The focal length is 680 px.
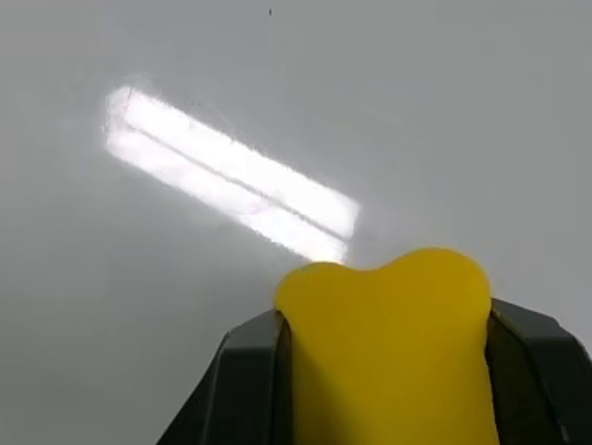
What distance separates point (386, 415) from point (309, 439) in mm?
11

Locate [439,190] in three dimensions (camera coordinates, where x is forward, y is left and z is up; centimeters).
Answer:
(14.6, -3.1, 0.7)

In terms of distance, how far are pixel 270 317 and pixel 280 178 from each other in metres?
0.064

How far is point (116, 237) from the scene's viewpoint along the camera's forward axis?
0.156m

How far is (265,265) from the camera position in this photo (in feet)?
0.486

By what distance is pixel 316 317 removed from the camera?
0.093 meters

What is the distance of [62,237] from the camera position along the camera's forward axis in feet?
0.518

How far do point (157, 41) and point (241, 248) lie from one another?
0.057m

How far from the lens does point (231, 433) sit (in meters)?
0.067

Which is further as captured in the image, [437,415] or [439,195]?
[439,195]

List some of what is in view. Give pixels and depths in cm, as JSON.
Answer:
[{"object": "eraser", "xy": [393, 423], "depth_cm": 8.5}]

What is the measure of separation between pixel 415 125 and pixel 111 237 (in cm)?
7.3

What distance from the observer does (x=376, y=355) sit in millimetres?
90

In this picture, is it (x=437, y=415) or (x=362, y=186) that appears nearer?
(x=437, y=415)

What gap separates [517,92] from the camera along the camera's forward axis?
149mm

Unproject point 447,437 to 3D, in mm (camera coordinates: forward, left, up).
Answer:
(83, -19, -27)

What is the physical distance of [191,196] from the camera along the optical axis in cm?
15.5
